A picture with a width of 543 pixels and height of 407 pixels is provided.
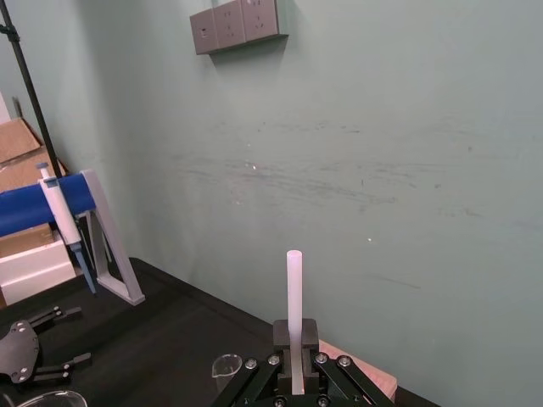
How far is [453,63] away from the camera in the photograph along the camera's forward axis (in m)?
0.513

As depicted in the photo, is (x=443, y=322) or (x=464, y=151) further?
(x=443, y=322)

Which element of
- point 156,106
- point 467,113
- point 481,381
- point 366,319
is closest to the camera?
point 467,113

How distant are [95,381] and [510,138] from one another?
2.371ft

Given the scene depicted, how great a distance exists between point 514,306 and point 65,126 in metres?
1.845

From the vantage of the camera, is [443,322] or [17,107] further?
[17,107]

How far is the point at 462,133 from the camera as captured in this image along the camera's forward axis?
537 millimetres

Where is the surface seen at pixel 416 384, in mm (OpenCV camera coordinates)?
(326, 406, 765)

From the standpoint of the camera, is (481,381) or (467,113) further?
(481,381)

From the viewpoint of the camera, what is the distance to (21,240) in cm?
152.0

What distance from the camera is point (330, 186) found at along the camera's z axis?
0.733 metres

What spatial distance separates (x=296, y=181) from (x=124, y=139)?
2.638ft

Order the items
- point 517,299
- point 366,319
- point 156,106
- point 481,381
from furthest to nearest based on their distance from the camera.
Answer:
point 156,106, point 366,319, point 481,381, point 517,299

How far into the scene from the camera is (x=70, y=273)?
159.4 centimetres

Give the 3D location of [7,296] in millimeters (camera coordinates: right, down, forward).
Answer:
(-1188, 389, 1470)

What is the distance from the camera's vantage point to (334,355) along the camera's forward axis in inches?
16.78

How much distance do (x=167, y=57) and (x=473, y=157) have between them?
82.2 cm

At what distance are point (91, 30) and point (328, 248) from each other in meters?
1.111

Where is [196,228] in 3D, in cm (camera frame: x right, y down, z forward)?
(-26.8, 6.7, 114.5)

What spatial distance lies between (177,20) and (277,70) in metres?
0.350

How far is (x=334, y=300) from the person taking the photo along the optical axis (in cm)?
84.1

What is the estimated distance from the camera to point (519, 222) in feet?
1.729

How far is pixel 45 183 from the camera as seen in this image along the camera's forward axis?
1.805 ft
